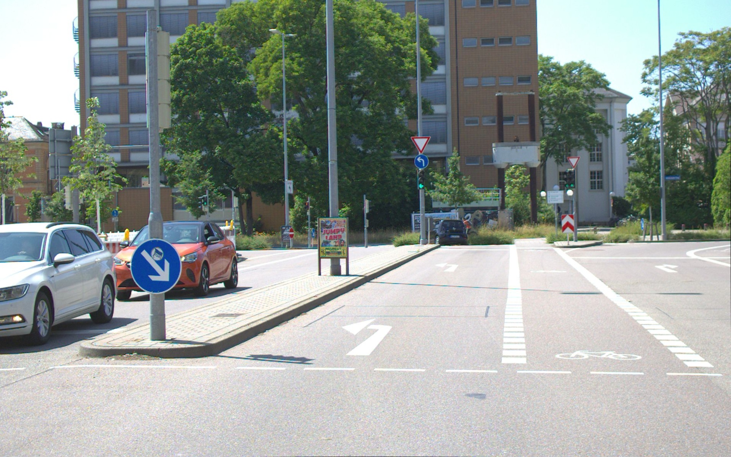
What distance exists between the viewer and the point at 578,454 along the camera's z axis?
27.4 feet

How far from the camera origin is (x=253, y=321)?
16814mm

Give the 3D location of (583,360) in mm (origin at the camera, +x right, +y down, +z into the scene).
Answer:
(2274, 1400, 13481)

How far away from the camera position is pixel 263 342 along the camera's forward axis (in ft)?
50.1

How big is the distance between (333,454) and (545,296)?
15514 millimetres

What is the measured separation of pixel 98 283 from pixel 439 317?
194 inches

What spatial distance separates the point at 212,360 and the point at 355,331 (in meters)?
3.49

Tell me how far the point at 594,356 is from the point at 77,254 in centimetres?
674

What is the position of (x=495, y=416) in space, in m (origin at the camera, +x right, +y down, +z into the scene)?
(1.01, 1.46, 9.92)

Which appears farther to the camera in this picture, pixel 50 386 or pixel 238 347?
pixel 238 347

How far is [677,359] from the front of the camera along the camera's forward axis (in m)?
13.7

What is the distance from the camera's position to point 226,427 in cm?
947

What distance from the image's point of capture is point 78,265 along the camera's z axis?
16.8m

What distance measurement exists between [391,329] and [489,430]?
7735mm

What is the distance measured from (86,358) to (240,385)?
2929mm

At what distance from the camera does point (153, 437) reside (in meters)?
9.05

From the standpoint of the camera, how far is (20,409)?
10306 millimetres

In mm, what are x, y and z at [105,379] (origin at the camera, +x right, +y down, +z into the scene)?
(-2379, 1429, 12053)

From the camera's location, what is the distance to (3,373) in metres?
12.7

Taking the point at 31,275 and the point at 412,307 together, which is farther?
the point at 412,307

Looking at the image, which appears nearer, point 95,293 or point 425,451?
point 425,451

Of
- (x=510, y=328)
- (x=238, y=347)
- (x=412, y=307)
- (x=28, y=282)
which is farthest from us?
(x=412, y=307)

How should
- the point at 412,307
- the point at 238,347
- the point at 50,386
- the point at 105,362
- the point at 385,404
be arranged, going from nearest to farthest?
1. the point at 385,404
2. the point at 50,386
3. the point at 105,362
4. the point at 238,347
5. the point at 412,307
